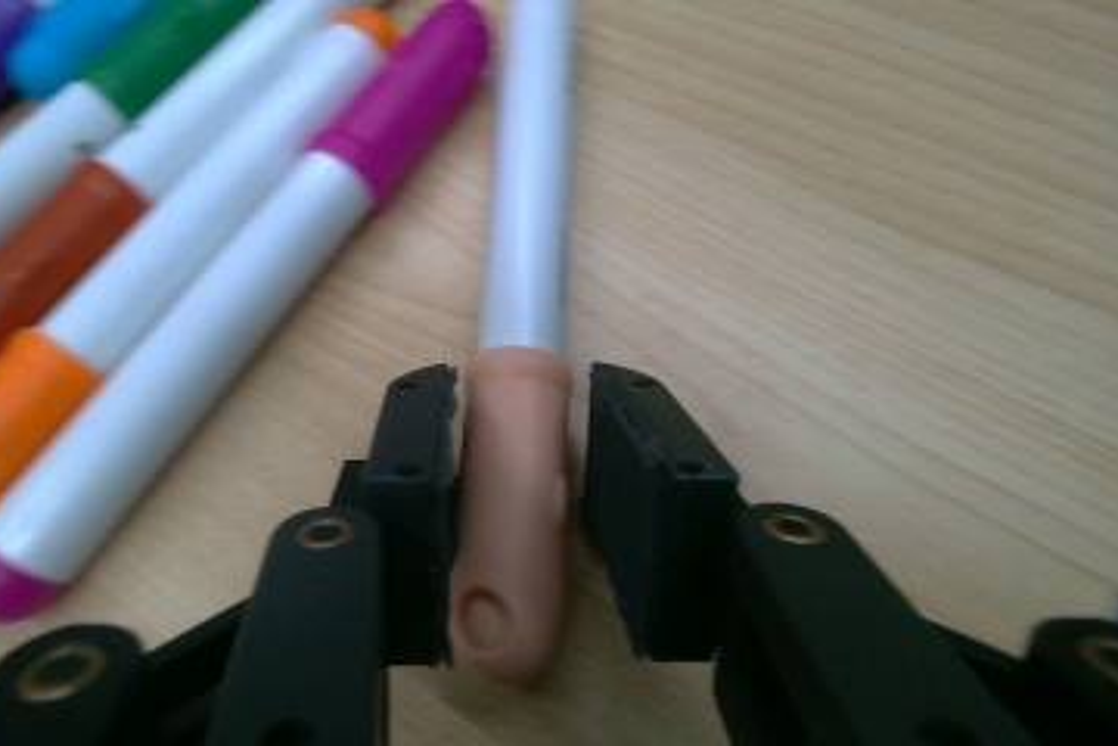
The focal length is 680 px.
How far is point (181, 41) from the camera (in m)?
0.13
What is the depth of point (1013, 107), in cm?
13.9
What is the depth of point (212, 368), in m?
0.11
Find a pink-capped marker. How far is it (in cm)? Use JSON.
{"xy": [38, 536], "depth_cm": 9.8}
